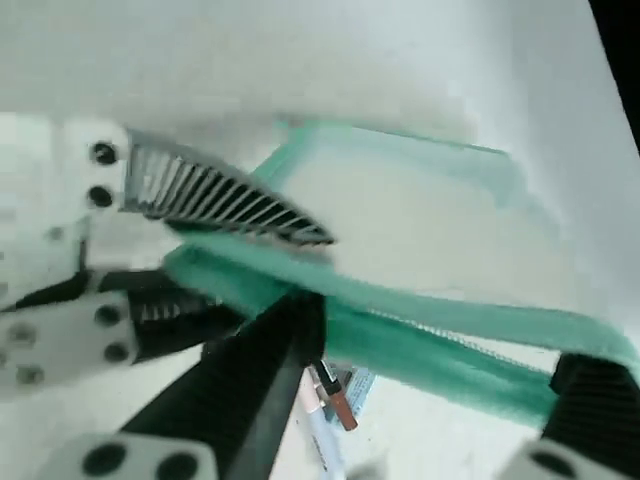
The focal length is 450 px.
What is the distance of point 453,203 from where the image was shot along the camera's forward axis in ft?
0.914

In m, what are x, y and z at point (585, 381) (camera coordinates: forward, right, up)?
(0.096, 0.054, -0.030)

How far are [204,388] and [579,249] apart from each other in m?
0.287

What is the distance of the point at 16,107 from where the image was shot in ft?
0.723

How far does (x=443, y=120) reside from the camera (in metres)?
0.271

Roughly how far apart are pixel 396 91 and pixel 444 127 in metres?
0.037

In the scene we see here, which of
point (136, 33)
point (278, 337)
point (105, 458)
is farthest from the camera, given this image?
point (136, 33)

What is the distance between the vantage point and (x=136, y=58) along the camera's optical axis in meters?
0.229

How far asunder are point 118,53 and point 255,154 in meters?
0.083

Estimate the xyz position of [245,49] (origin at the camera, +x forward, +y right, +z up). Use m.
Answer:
(0.241, -0.045, 0.102)

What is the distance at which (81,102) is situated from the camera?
0.226 metres

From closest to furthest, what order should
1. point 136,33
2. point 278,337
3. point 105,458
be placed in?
1. point 105,458
2. point 278,337
3. point 136,33

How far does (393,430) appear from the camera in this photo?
0.288 meters

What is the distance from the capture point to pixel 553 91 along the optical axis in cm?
28.6

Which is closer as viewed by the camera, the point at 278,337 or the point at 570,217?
the point at 278,337

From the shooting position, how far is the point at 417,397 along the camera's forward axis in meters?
0.291

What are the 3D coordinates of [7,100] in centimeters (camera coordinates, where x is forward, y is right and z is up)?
(21.9, -15.7, 6.8)

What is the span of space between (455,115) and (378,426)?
0.198 m

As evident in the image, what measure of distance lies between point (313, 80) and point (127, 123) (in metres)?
0.100

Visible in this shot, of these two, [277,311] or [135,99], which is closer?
[277,311]

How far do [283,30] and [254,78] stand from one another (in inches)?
1.20

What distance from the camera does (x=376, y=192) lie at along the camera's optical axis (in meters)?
0.266

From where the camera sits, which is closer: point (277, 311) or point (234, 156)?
point (277, 311)
